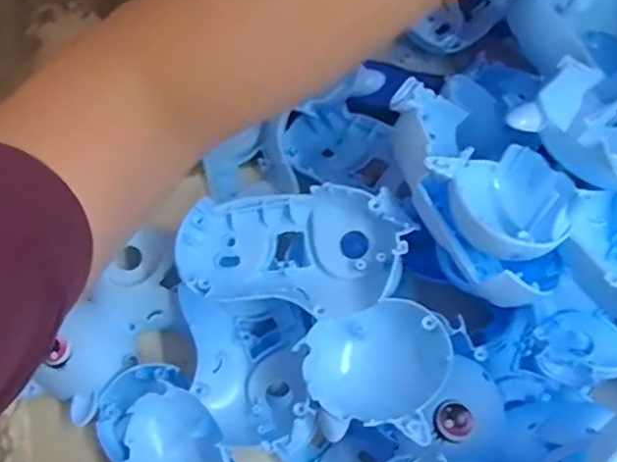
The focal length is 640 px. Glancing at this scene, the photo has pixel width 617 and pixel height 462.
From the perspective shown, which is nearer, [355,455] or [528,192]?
[528,192]

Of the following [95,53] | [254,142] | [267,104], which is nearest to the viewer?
[95,53]

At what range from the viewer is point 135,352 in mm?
395

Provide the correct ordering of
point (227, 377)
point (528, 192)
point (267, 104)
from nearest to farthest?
point (267, 104)
point (528, 192)
point (227, 377)

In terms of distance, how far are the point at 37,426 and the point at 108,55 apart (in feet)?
0.830

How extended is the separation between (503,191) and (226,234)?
15.2 centimetres

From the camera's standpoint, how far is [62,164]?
24.8cm

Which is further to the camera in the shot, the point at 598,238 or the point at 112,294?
the point at 112,294

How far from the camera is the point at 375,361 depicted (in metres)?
0.334

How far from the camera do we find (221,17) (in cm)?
26.2

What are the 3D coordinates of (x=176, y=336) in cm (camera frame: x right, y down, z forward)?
(-8.6, 6.9, 41.0)

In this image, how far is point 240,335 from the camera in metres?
0.376

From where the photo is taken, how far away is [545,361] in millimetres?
312

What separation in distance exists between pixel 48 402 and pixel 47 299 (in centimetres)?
20.5

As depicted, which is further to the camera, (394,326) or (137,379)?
(137,379)

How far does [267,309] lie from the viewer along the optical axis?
37.9 centimetres

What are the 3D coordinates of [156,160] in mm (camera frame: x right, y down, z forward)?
(-66, -31, 277)

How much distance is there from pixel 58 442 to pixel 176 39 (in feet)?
0.882

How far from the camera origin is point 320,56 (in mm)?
286

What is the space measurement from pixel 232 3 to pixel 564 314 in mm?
236

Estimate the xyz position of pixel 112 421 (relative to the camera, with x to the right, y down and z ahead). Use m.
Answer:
(-0.116, 0.113, 0.371)

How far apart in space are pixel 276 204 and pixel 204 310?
7.5cm

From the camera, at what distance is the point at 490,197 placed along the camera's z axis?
1.097 ft
